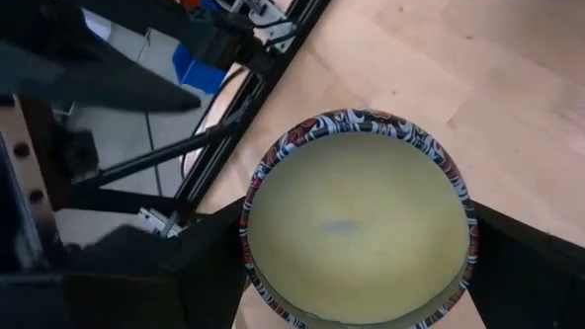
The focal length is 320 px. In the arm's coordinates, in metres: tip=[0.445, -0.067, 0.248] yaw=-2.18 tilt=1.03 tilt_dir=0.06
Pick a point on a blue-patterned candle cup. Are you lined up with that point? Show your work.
Blue-patterned candle cup: at (341, 125)
Going straight down, the gripper lands at: (348, 206)
Gap right in the image ≈ 0.026 m, after correcting for the viewing angle (in raw pixels, the point is left of the landing spot)
Gap up in the image ≈ 0.011 m
Image right, in the arm's axes = (cos(yaw), sin(yaw)) = (cos(-2.18), sin(-2.18)) = (-0.572, -0.820)
Image up, in the arm's axes = (-sin(yaw), cos(yaw)) = (0.820, -0.572)
Move = gap right * image right + gap up * image up = 0.026 * (-0.572, -0.820) + 0.011 * (0.820, -0.572) = (-0.006, -0.028) m
Goal = tip + move = (0.445, -0.067) + (-0.006, -0.028) = (0.439, -0.095) m
Length of the move = sqrt((-0.006)^2 + (-0.028)^2) = 0.029 m
Lined up (within 0.02 m)? 0.029 >= 0.02, so no
